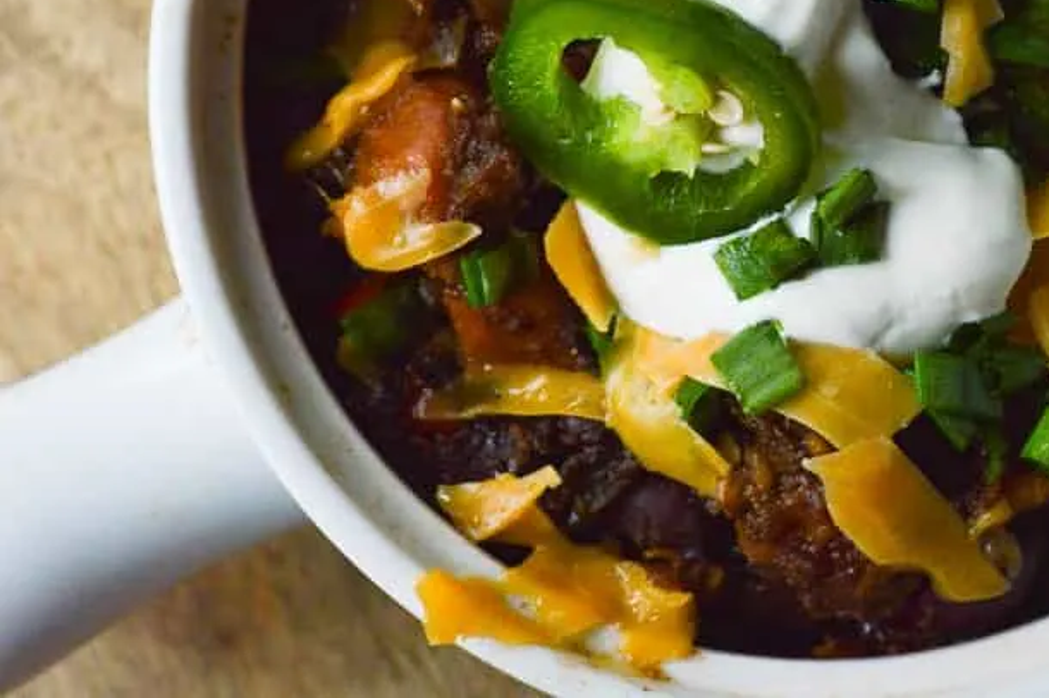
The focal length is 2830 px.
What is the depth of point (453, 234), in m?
0.29
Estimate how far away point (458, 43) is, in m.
0.30
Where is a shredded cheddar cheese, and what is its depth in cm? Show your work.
Pixel: (563, 604)
Endpoints: (418, 593), (693, 614)
Apparent span = √((693 − 418)² + (614 − 593)²) = 276 px
True span ≈ 2.9 cm
Distance from the camera = focal length × true span / apparent span = 2830 × 2.9 / 276 = 29.7 cm
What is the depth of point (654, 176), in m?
0.28
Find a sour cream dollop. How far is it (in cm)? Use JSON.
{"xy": [857, 129], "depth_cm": 27.8}
